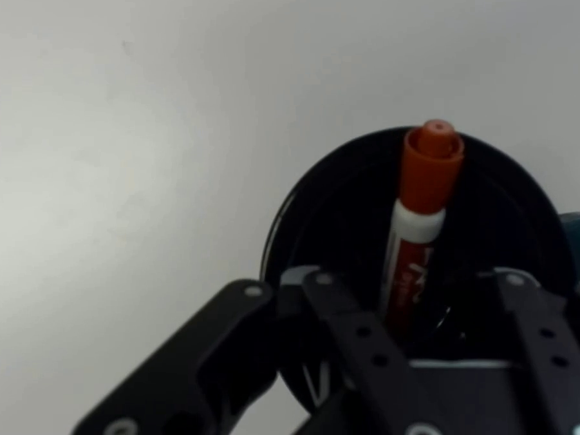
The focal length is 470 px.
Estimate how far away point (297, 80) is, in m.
0.250
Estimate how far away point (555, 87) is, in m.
0.255
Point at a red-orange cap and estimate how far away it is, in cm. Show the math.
Pixel: (432, 142)
Edge pixels: (426, 213), (437, 119)
Size in the image = √((437 − 426)² + (213 − 119)²) = 95 px
True size ≈ 3.0 cm
Distance = focal length × true size ÷ size in the image = 470 × 3.0 ÷ 95 = 14.8 cm
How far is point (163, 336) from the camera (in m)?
0.237
